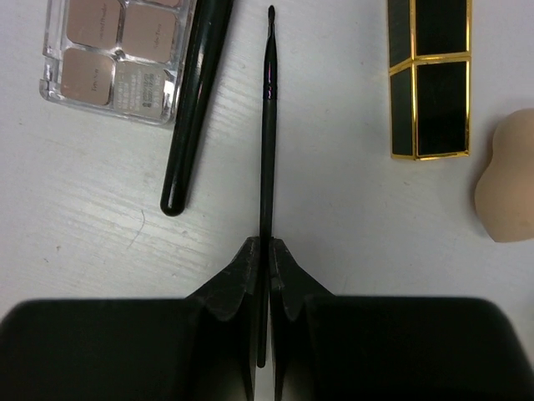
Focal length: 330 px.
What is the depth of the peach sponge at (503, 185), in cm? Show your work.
Actual size ≈ 5.2 cm
Endpoints: (503, 118), (503, 242)
Size in the image = 242 − 118 = 124 px
Depth = focal length × actual size ÷ size in the image = 330 × 5.2 ÷ 124 = 13.8 cm
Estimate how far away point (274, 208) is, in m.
0.15
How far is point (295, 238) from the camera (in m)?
0.15
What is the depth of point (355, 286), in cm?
15.6
